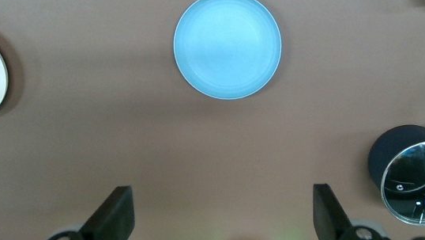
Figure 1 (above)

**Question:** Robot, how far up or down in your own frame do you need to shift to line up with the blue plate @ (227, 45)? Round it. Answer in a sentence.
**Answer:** Offset is 7 cm up.

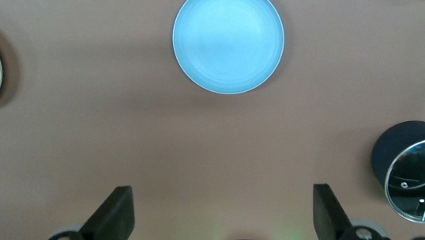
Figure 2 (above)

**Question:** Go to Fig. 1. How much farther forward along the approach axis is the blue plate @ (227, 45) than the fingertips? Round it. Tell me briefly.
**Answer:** About 43 cm along the axis.

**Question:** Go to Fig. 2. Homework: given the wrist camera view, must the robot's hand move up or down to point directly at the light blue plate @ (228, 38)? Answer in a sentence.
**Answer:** Go up to aim at the light blue plate @ (228, 38).

